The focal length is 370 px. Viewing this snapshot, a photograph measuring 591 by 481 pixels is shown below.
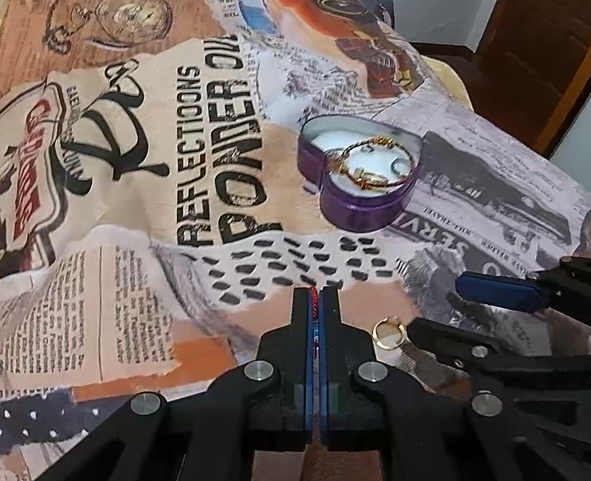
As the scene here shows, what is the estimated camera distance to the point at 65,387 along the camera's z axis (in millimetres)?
125

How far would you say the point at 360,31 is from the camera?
23.13 inches

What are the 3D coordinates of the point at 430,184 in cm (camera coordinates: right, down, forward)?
(11.4, -4.6, 29.1)

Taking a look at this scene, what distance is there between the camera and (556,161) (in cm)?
107.9

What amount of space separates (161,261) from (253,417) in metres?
0.136

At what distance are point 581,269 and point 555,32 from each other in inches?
76.44

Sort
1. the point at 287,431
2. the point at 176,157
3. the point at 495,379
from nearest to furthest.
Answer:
the point at 287,431
the point at 495,379
the point at 176,157

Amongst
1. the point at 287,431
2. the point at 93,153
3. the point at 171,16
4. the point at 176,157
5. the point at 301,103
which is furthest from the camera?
the point at 171,16

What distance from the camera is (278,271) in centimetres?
20.8

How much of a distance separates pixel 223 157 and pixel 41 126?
8.59 inches

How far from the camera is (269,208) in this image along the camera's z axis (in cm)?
25.6

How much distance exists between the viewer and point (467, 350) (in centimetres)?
14.5

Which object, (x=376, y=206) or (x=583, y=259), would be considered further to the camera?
(x=376, y=206)

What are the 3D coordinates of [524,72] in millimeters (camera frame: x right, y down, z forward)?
(1266, -911, 1576)

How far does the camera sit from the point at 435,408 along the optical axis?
0.069 metres

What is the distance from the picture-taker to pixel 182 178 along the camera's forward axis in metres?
0.260

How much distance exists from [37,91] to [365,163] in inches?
16.36

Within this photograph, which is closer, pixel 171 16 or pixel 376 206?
pixel 376 206

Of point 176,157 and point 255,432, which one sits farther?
point 176,157

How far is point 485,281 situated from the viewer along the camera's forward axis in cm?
18.8

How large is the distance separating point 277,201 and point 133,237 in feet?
0.358

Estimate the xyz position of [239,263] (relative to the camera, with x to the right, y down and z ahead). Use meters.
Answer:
(-0.033, 0.014, 0.215)

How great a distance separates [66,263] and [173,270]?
6.1 cm
